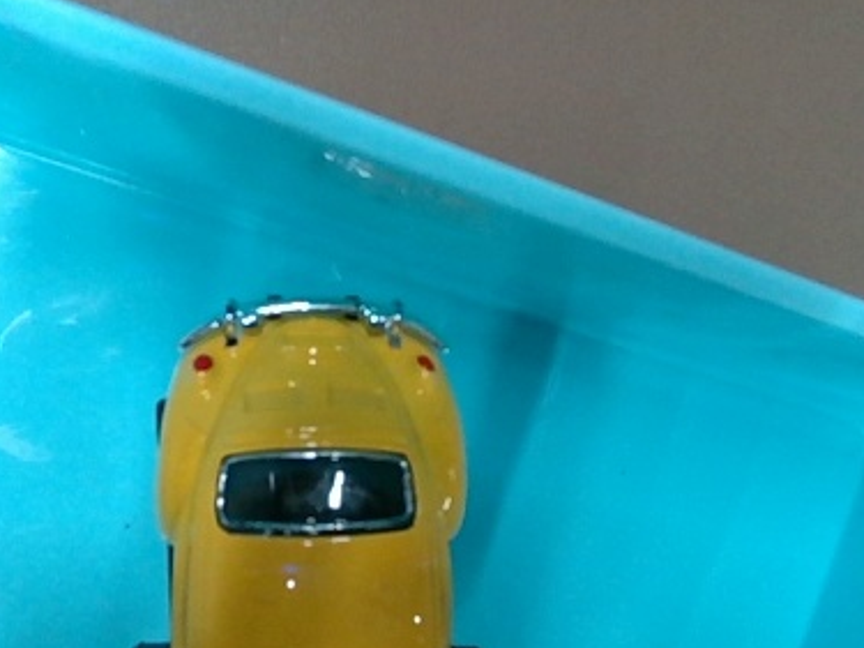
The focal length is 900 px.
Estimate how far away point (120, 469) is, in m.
0.180
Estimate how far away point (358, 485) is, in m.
0.134
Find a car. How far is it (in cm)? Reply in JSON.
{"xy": [312, 427], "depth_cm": 13.6}
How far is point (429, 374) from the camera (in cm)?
14.8
